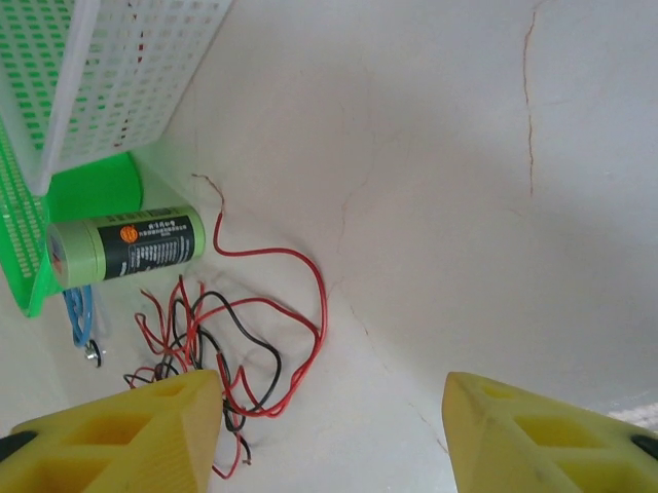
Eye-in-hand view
Were the photo reflected across its vertical midline, where would the white basket at x=97, y=72 end up, right or left?
right
Sweeping your eyes across from the left edge, would the black label at x=142, y=245 be seen before or after the midpoint?
before
Should someone push the black label at x=142, y=245 leftward, as the camera sees it, to bring it within the gripper's reach?
no
